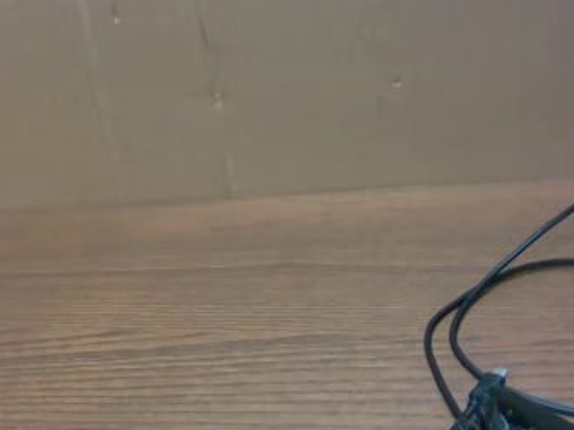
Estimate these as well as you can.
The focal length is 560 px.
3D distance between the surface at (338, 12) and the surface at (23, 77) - 38.2 cm
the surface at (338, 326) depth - 41.8 cm
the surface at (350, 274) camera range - 47.9 cm
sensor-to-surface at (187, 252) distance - 54.8 cm
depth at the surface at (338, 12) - 56.7 cm
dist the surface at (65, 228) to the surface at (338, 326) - 37.8 cm
